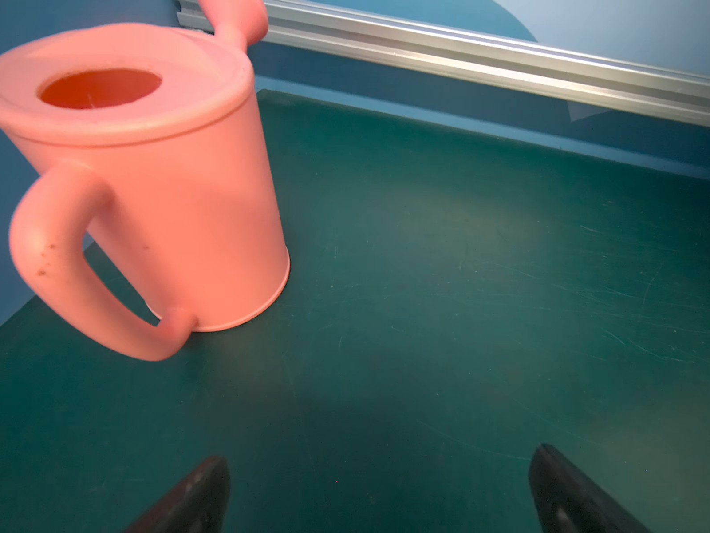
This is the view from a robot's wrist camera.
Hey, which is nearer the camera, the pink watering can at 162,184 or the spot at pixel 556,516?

Pretty sure it's the spot at pixel 556,516.

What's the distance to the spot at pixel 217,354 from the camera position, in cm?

17.8cm or so.

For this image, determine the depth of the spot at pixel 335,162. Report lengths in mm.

Close to 306mm.

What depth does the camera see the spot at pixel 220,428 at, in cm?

15.3cm or so.

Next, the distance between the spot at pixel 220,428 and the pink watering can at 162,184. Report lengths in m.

Around 0.112m.

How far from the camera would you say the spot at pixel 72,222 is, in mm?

Roughly 101mm from the viewpoint.

